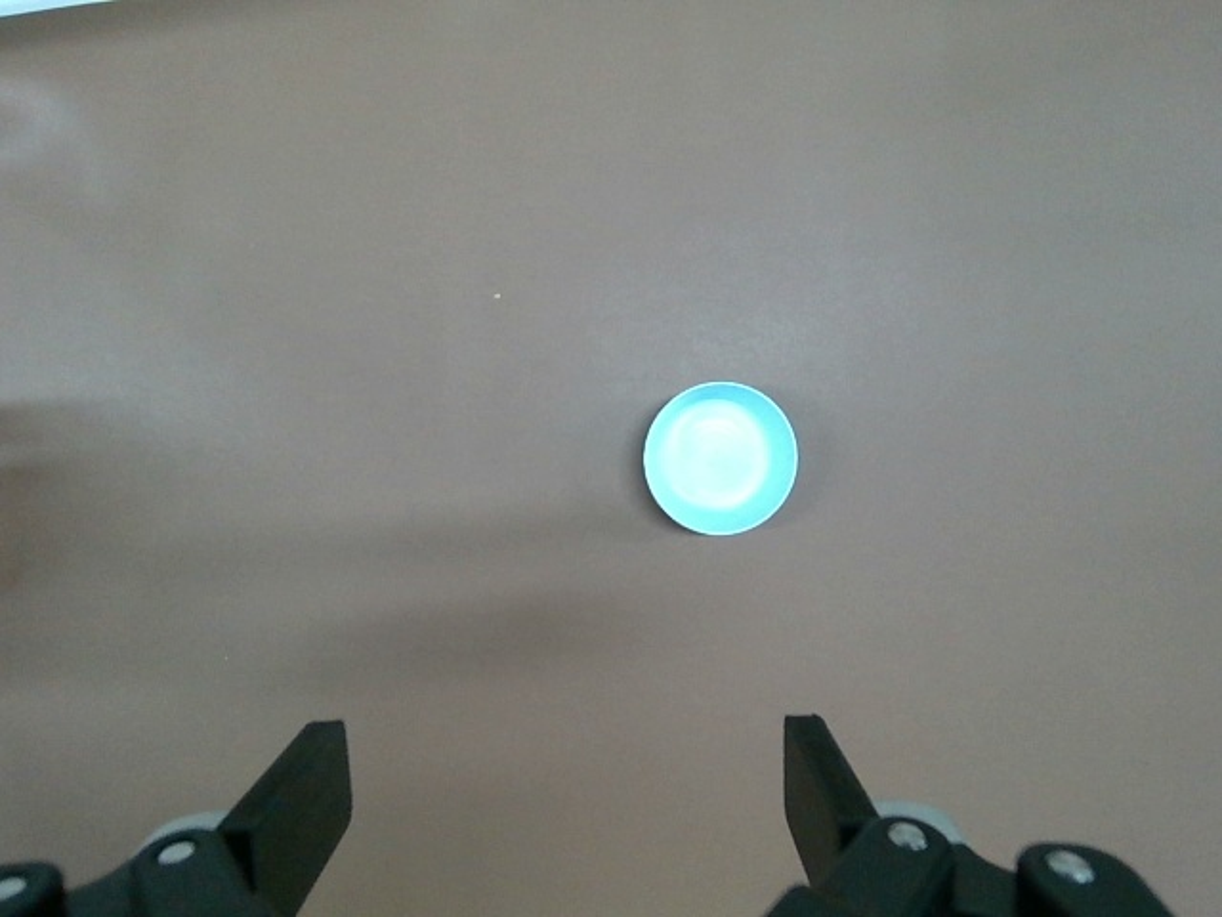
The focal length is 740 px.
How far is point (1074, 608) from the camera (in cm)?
62.4
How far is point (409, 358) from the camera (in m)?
0.62
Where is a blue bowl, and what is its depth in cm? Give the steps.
Location: (718, 459)
Edges: (642, 459), (799, 459)
Apparent span = 799 - 642 = 157 px
Physical span ≈ 12.7 cm
Depth = focal length * physical span / apparent span = 740 * 12.7 / 157 = 59.9 cm
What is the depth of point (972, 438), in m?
0.62
